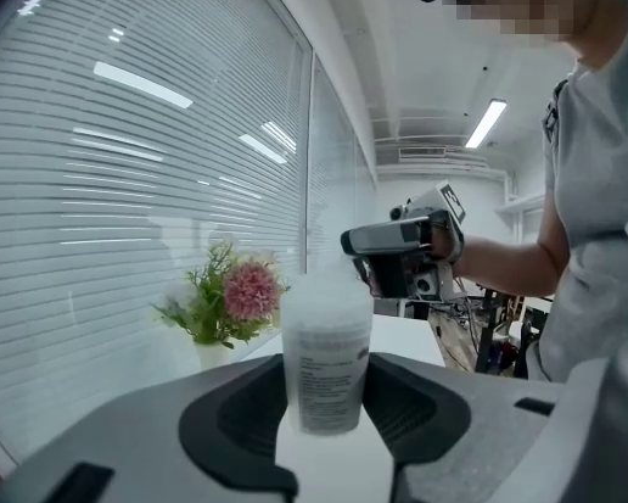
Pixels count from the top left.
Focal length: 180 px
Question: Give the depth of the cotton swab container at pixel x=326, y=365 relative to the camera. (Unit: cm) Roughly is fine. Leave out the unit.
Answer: 7

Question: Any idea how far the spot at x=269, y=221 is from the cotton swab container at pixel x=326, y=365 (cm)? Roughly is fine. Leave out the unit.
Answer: 63

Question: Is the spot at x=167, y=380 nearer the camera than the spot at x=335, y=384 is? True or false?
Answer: False

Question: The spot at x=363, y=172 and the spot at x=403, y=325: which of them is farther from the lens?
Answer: spot at x=363, y=172

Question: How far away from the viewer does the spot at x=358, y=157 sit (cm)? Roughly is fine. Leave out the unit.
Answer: 198

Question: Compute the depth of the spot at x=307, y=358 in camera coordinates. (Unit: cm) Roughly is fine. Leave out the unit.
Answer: 7

